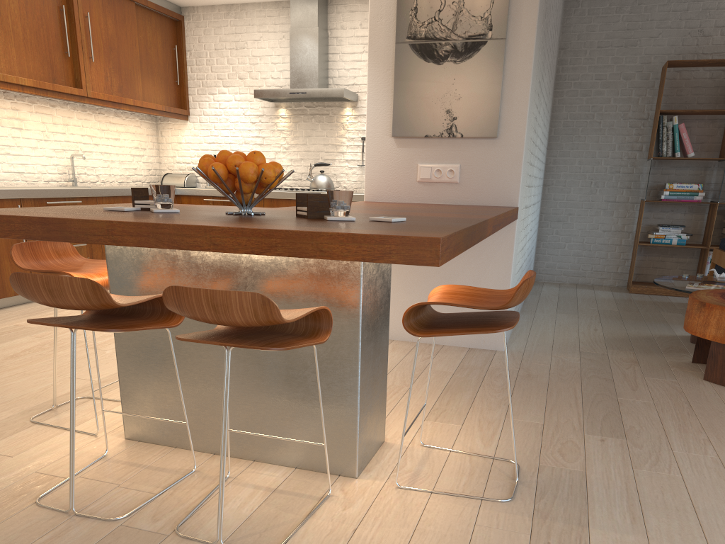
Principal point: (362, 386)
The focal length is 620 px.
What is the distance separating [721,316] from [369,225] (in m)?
2.47

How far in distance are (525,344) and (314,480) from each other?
2477 mm

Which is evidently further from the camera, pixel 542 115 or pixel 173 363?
pixel 542 115

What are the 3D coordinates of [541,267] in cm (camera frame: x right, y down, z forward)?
(204, -136, 703)

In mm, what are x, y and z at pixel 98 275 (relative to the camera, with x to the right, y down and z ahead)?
(-1086, -456, 2535)

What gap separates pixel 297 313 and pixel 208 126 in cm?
621

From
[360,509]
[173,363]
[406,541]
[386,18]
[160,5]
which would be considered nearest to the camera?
[406,541]

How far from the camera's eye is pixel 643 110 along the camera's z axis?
20.6ft

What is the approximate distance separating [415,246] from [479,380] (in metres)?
2.00

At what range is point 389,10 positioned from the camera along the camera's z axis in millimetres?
3694

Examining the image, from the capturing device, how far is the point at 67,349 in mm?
3857

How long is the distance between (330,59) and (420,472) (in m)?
5.62

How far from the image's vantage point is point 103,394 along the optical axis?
10.2ft

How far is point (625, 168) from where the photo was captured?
255 inches

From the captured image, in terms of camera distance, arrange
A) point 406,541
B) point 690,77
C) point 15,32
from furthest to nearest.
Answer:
point 690,77, point 15,32, point 406,541

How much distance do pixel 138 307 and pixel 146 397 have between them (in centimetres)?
46

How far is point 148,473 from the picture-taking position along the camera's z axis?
7.49ft

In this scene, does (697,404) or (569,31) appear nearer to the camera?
(697,404)

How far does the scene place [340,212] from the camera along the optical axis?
2061mm

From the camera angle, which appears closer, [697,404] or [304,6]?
[697,404]

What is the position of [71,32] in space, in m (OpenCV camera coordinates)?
(-2.57, -3.13, 5.45)

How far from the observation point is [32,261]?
2608mm

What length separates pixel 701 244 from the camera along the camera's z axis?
20.9 feet
